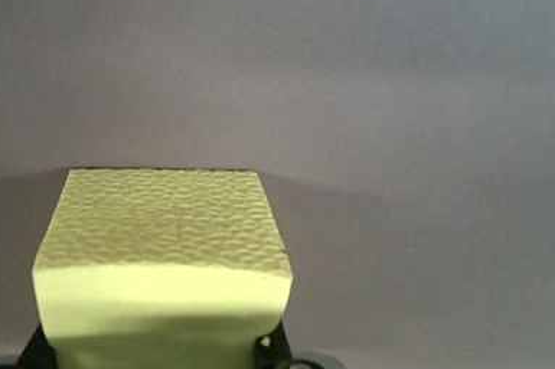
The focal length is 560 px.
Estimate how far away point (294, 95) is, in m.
0.174
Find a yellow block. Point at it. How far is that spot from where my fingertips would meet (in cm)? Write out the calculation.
Where the fingertips would meet: pixel (164, 320), depth ≈ 16.4 cm
Yellow block: pixel (163, 267), depth ≈ 11.4 cm
Ahead = object depth - fingertip depth = 11.4 - 16.4 = -5.0 cm
Right of the fingertips ≈ 0.3 cm
Down from the fingertips ≈ -2.9 cm
Distance = sqrt(ahead^2 + right^2 + down^2) = sqrt((-5.0)^2 + 0.3^2 + (-2.9)^2) = 5.8 cm
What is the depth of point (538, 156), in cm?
18.5
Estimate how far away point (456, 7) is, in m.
0.167
